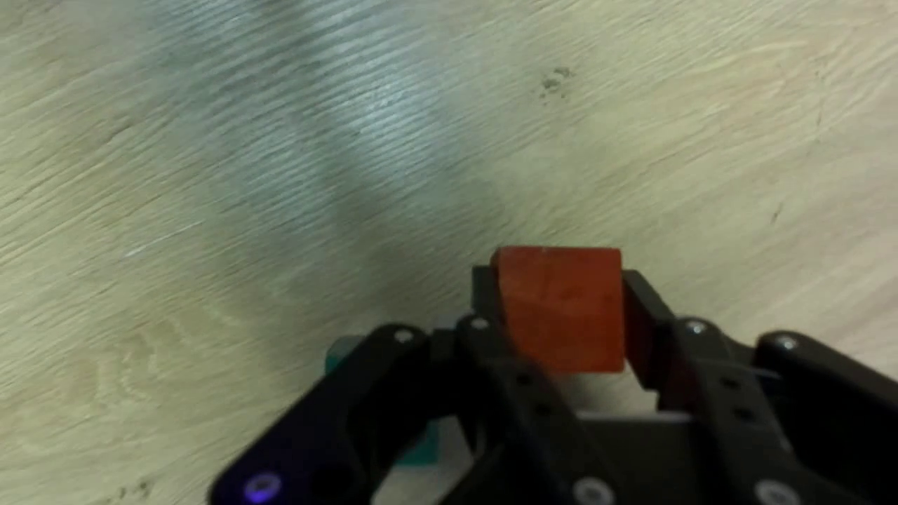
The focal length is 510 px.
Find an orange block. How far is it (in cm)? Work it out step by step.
Location: (559, 281)
Edge pixels: (556, 247), (560, 372)
Size in pixels = sqrt((560 - 556)**2 + (372 - 247)**2) = 125 px
Physical size ~ 3.9 cm
Distance = focal length * physical size / size in pixels = 510 * 3.9 / 125 = 15.9 cm
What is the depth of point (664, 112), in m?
0.295
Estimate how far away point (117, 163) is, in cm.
27.0
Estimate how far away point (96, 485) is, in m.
0.270
